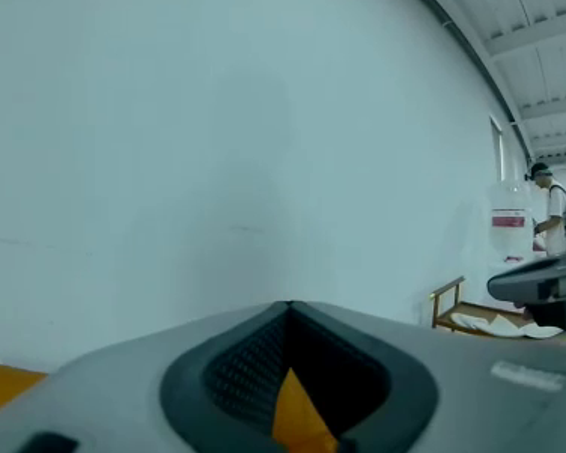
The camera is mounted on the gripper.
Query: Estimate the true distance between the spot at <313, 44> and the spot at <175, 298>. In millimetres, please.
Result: 842
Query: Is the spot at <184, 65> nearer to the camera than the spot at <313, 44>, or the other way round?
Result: spot at <184, 65>
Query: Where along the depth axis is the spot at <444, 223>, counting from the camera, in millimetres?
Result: 1049
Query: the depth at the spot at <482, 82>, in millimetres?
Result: 1622
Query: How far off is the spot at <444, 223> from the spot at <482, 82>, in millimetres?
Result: 2010
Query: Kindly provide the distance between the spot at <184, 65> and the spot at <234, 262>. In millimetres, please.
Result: 491
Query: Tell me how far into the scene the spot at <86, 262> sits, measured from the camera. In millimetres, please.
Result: 384
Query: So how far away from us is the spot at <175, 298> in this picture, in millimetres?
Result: 477
